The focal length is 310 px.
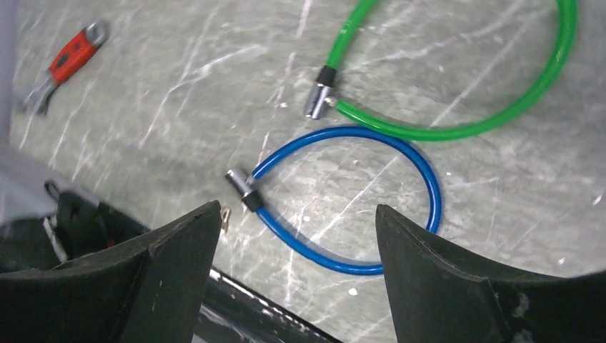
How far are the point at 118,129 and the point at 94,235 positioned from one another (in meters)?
0.167

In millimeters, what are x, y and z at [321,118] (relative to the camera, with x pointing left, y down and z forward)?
(-16, -60, 363)

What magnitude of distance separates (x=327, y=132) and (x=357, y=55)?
9.0 cm

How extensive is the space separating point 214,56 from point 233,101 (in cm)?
6.4

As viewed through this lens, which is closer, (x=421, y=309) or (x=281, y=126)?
(x=421, y=309)

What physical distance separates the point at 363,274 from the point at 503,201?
0.553ft

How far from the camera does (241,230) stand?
0.425 metres

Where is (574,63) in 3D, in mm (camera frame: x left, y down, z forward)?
(-239, -95, 275)

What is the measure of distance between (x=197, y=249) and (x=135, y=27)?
445mm

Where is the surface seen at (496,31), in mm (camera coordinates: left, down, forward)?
(-178, -131, 292)

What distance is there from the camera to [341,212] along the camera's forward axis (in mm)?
372

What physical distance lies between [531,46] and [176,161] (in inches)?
17.38

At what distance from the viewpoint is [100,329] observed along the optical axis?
0.064 metres

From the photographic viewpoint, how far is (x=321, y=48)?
0.351 m

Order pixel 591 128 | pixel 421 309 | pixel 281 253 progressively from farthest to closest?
pixel 281 253 > pixel 591 128 > pixel 421 309

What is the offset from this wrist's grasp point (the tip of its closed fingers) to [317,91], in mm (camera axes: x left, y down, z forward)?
(-16, -105, 190)

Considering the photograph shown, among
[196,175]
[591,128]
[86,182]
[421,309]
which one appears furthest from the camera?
[86,182]

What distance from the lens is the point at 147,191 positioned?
0.475 m

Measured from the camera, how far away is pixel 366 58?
33.6 centimetres

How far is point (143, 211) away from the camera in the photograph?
0.484m

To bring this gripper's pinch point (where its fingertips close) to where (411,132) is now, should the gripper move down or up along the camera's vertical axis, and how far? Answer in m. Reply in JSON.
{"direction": "up", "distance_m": 0.057}

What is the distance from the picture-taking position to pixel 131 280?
7.4 centimetres

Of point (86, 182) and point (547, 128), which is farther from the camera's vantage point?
point (86, 182)

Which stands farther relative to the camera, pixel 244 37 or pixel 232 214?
pixel 232 214

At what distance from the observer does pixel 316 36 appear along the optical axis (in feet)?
1.150

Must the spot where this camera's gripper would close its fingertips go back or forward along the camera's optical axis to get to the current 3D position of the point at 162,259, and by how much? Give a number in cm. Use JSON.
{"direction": "back", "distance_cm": 5.9}

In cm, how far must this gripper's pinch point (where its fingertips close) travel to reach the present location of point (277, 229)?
24.8
